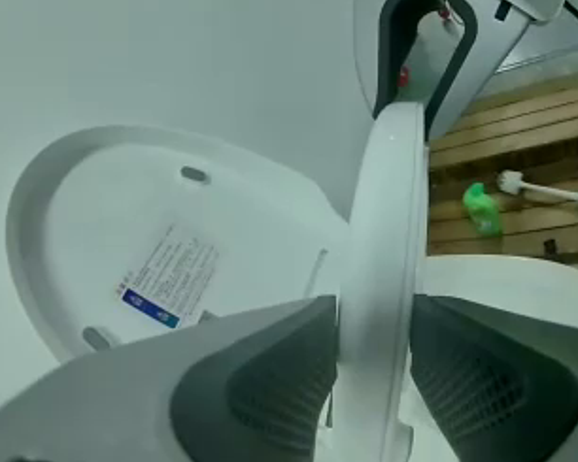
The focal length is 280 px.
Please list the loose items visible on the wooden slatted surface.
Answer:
A green bottle and a white brush.
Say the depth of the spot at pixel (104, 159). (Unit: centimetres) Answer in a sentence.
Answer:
The picture puts the spot at pixel (104, 159) at a depth of 38.9 cm.
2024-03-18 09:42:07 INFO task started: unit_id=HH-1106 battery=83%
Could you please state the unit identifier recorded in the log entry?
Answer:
The unit identifier recorded in the log entry is HH-1106.
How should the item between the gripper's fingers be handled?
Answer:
It should be moved slowly along its hinged path with a steady grip, so that it neither slams nor strains the hinge.
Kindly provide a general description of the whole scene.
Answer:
A gripper with dark, textured fingers is positioned around a white toilet seat, with a white lid bearing a printed label to the left. On the right, a green bottle and a white brush rest on a wooden slatted surface.
